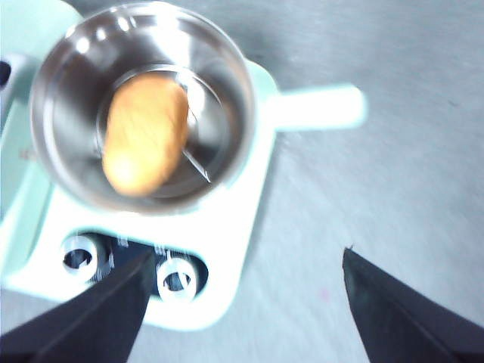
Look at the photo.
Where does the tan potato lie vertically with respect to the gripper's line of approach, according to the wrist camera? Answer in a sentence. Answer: According to the wrist camera, the tan potato sits relative to the claw's center line at 18mm up.
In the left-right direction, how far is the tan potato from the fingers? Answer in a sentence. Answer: The side offset from the fingertips to the tan potato works out to 69mm left.
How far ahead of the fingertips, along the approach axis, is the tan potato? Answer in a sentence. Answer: Along the tool axis, the tan potato sits beyond the tool tip by 124mm.
